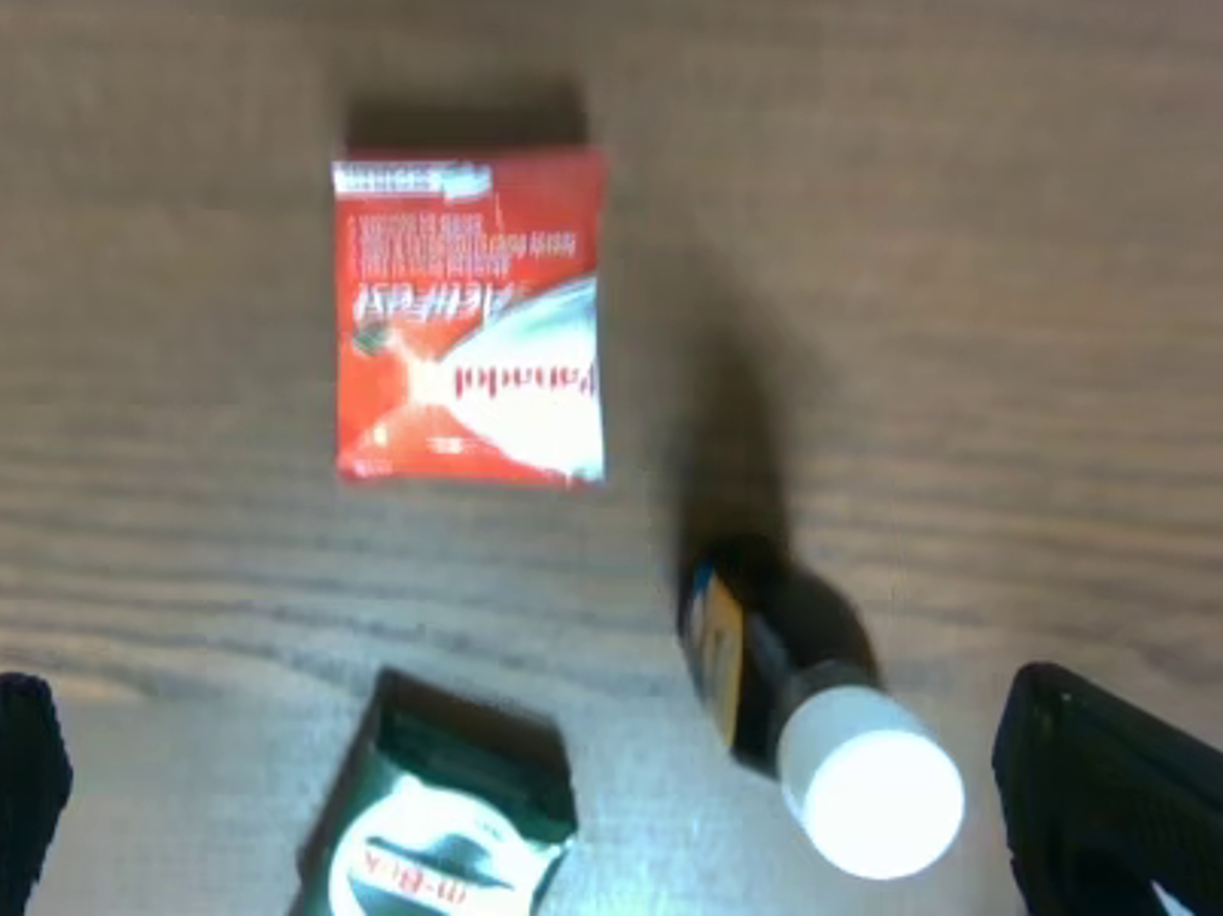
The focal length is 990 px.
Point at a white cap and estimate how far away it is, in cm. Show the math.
Position in the image: (874, 789)
Edge pixels: (808, 831), (928, 733)
Size in the image = sqrt((928 - 808)^2 + (831 - 733)^2) = 155 px
Physical size: about 2.9 cm
Distance from the camera = focal length * physical size / size in the image = 990 * 2.9 / 155 = 18.5 cm
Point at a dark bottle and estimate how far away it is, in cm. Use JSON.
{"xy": [813, 722], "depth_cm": 19.5}
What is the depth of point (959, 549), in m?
0.296
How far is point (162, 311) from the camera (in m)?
0.283
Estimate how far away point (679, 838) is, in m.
0.300
